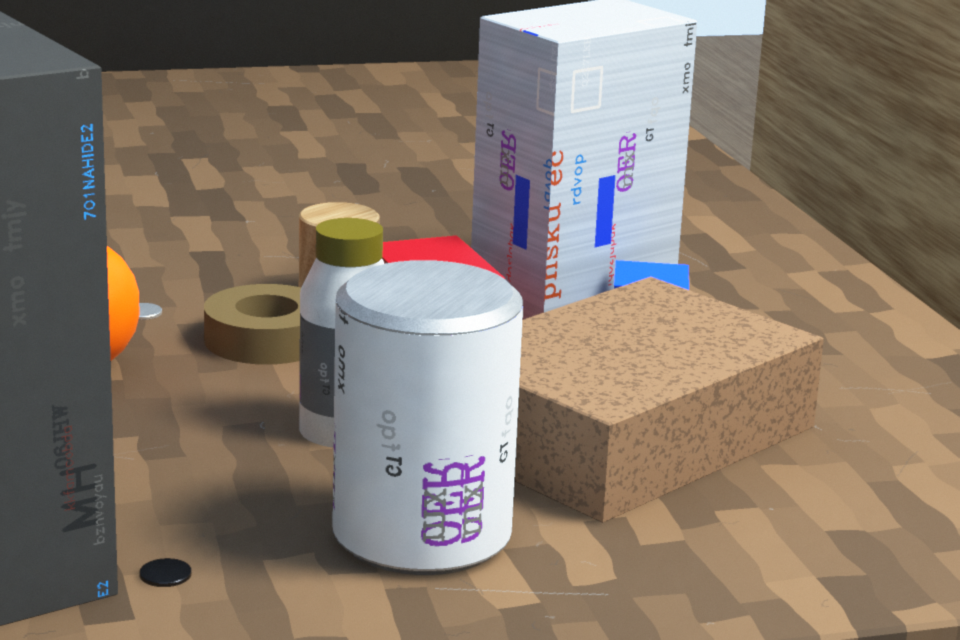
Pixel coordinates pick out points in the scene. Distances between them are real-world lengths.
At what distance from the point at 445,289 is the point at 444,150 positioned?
568 millimetres

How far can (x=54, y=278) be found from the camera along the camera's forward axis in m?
0.710

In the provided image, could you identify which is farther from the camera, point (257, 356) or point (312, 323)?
point (257, 356)

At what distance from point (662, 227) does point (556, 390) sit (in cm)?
22.8

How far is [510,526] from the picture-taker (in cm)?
81.6

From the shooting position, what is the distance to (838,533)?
2.765 feet

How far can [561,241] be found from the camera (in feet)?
3.332

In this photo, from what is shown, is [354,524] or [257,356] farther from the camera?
[257,356]

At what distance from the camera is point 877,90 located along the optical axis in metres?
1.468

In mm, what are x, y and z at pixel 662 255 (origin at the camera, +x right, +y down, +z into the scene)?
(98, -35, 1066)

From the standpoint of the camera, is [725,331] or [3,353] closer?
[3,353]

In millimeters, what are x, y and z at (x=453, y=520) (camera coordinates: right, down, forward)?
(-10, 79, 784)

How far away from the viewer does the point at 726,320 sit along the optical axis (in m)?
0.941

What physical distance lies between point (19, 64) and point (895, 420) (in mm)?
467

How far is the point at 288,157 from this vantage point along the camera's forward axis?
131.5 cm

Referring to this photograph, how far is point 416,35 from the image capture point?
1.557 metres

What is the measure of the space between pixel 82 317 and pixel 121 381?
0.802ft
